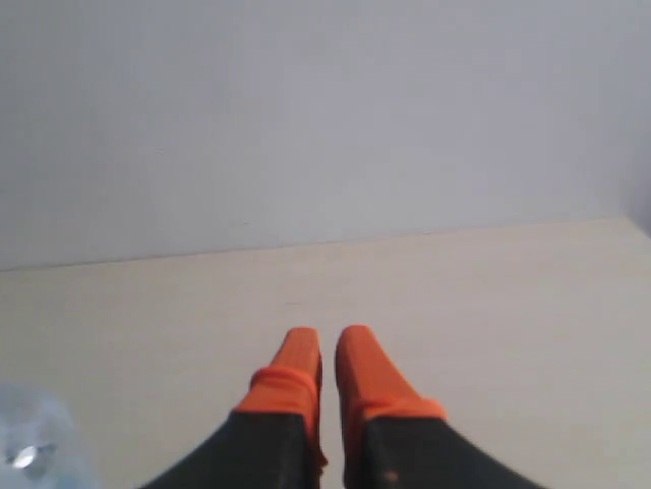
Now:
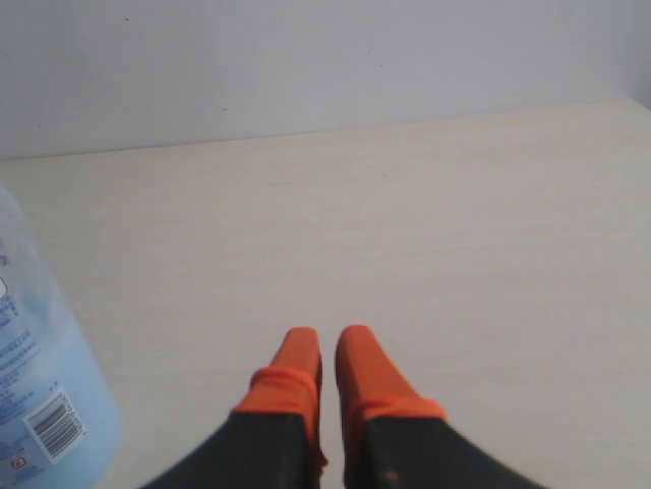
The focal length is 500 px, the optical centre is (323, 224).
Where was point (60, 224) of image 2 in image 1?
[92, 350]
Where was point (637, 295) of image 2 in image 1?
[623, 453]
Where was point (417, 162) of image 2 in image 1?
[422, 287]
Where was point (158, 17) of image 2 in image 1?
[187, 154]
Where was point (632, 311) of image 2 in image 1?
[618, 471]
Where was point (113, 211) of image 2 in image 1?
[141, 336]
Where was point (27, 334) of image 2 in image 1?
out of view
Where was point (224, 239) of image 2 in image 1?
[243, 373]
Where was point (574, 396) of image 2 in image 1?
out of view
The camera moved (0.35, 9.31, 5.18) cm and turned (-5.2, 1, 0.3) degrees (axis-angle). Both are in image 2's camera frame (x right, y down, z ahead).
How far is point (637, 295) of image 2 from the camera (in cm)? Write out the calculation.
Match in image 1: (623, 453)
Lens distortion: small
Corrected for the turn = (623, 453) rotated by (5.2, -1, -0.3) degrees = (602, 397)
Shift in y = 397 - 295 = 102 px
Pixels from centre = 397 - 224 = 173 px
Depth = (focal length × move down - pixels from centre × move ahead) / shift = (500 × 9.31 - 173 × 5.18) / 102 = (4655 - 896.14) / 102 = 3758.86 / 102 = 36.9 cm
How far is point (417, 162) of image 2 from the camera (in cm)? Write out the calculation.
Match in image 1: (422, 287)
Lens distortion: small
Corrected for the turn = (422, 287) rotated by (5.2, -1, -0.3) degrees = (412, 241)
Shift in y = 241 - 162 = 79 px
Pixels from centre = 241 - 224 = 17 px
Depth = (focal length × move down - pixels from centre × move ahead) / shift = (500 × 9.31 - 17 × 5.18) / 79 = (4655 - 88.06) / 79 = 4566.94 / 79 = 57.8 cm
